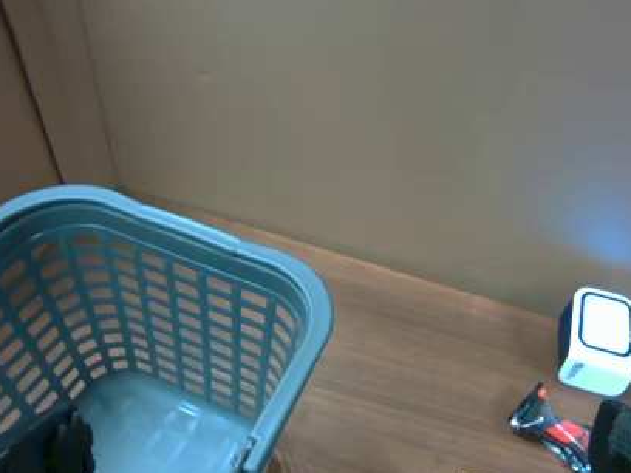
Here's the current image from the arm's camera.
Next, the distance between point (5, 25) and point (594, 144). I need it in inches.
About 28.8 inches.
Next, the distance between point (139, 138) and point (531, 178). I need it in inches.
About 24.1 inches.
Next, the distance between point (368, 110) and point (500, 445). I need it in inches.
About 18.1 inches.
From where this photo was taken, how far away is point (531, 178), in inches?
About 25.6 inches.
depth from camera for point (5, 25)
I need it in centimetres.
About 63.5 centimetres.
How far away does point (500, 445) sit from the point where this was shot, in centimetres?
About 60.0 centimetres.
